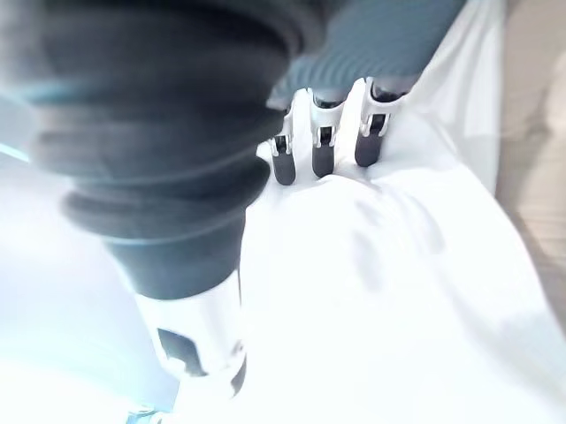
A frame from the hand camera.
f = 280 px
From the camera's point of view, how much farther is the surface at (550, 165) than the surface at (522, 225), in cm? Answer in JSON.
Answer: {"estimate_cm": 3}
Which is at less depth: the surface at (156, 242) or the surface at (526, 135)? Answer in JSON.
Answer: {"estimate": "surface at (156, 242)"}
Estimate the distance from the camera to the surface at (490, 374). In cm, please. Answer in JSON.
Answer: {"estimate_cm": 10}
distance from camera to the surface at (363, 107), in cm? Answer in JSON.
Answer: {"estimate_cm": 14}
How distant is the surface at (490, 374) from the surface at (550, 165), in cm? Answer in JSON.
Answer: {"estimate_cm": 11}
Can you measure the surface at (526, 135) to the surface at (139, 241), in cm? Answer in JSON.
Answer: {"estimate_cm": 19}
Tell me the distance from the viewpoint to the surface at (139, 241). In cm, please. Answer in JSON.
Answer: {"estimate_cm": 6}
